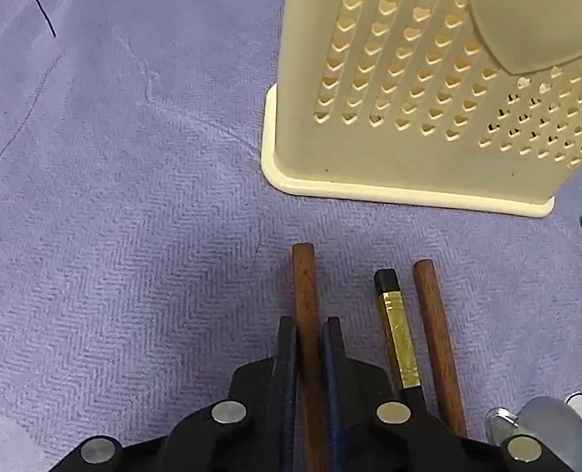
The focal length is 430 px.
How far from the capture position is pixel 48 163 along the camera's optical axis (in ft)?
0.492

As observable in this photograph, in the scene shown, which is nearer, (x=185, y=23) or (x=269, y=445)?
(x=269, y=445)

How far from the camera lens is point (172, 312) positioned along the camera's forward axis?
5.06 inches

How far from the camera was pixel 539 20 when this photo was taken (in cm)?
8.5

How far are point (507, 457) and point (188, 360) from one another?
0.301 ft

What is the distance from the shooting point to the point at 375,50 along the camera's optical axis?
0.340 feet

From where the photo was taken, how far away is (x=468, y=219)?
0.526 feet

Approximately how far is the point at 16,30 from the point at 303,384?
24.1cm

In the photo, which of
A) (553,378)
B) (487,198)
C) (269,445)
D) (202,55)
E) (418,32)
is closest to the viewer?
(269,445)

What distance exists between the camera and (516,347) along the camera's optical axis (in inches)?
5.28

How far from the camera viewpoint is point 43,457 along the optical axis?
9.9 cm

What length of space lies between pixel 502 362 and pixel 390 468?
8.6 cm

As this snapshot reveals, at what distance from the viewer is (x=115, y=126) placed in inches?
6.39

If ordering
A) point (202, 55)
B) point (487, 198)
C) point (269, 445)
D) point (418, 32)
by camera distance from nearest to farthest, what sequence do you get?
point (269, 445) < point (418, 32) < point (487, 198) < point (202, 55)

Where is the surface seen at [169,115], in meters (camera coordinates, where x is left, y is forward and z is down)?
(0.051, 0.168, -0.050)

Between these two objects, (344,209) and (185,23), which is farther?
(185,23)

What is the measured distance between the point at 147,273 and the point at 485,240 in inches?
4.96

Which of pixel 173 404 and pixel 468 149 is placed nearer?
pixel 173 404

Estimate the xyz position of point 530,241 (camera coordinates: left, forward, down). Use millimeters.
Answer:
(-100, 158, 3)

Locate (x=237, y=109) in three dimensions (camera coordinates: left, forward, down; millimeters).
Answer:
(23, 174, -53)

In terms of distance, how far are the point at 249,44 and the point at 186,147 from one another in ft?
0.241

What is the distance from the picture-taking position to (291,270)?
5.54 inches

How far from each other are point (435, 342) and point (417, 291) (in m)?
0.020
